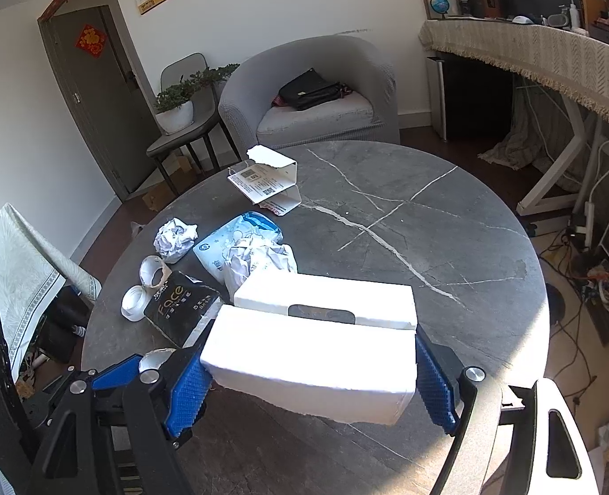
- depth of pixel x=462, y=326: 15.3 cm
- depth to pixel x=89, y=179: 171.2 cm
- sensor-to-pixel x=382, y=261 distance: 21.1 cm
- straight-line distance pixel x=413, y=265 to pixel x=423, y=448: 13.4 cm
